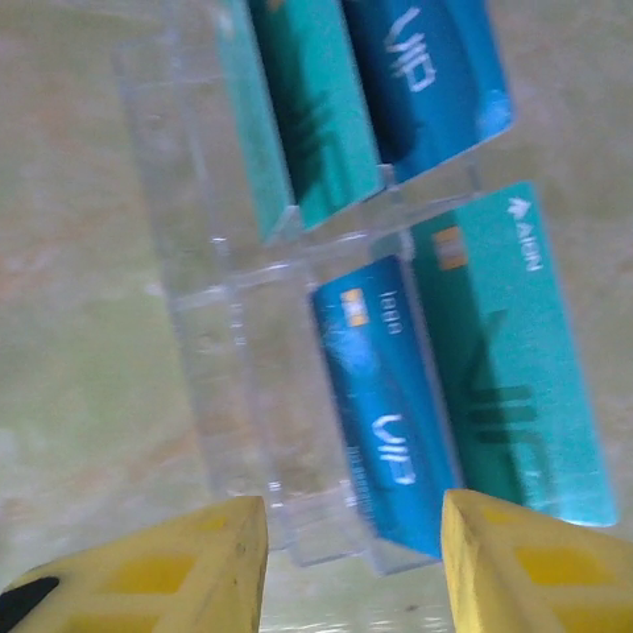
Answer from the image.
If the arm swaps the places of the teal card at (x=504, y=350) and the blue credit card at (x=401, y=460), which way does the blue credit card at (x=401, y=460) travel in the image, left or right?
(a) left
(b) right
(b)

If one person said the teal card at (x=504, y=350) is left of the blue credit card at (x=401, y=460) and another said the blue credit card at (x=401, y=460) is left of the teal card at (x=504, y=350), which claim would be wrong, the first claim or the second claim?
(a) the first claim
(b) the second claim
(a)

